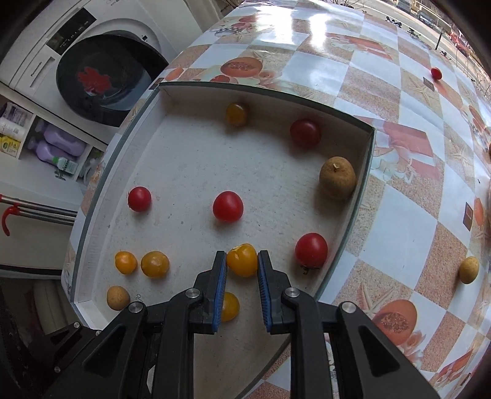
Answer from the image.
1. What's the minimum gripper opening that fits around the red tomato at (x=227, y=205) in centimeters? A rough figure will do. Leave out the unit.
2
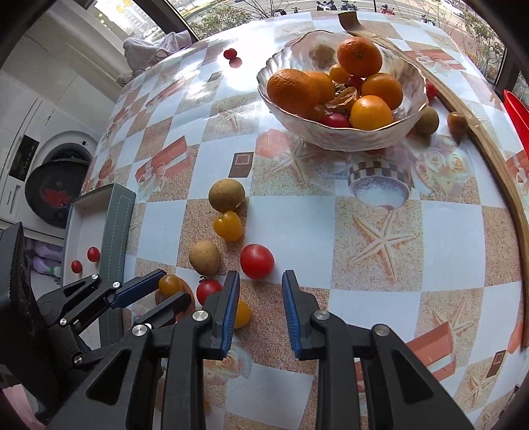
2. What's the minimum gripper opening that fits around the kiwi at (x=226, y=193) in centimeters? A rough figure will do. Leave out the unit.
3
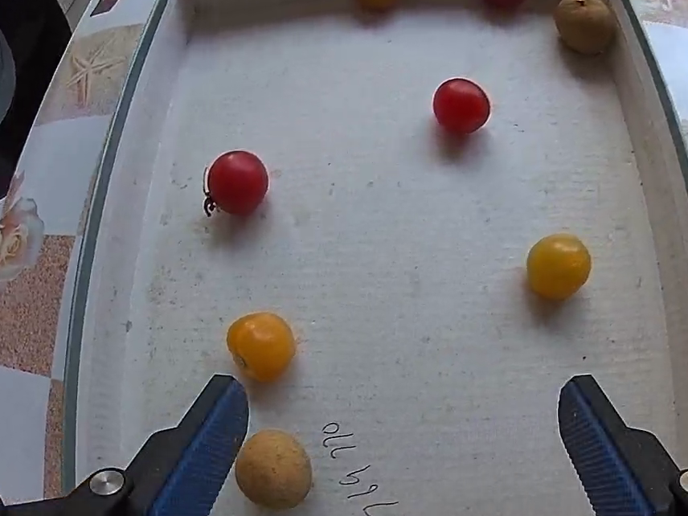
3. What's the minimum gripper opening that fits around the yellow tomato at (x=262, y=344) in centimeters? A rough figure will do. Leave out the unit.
2
